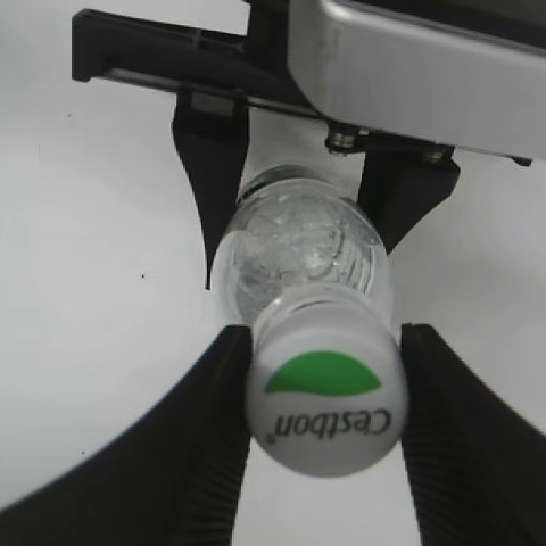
(1) Determine whether the white cap is narrower than 5.9 centimeters. Return a boolean.
Solution: true
(2) How much distance lies between the white cap at [327, 383] and the bottle at [347, 410], point to point in cm? Digits only.
Solution: 0.6
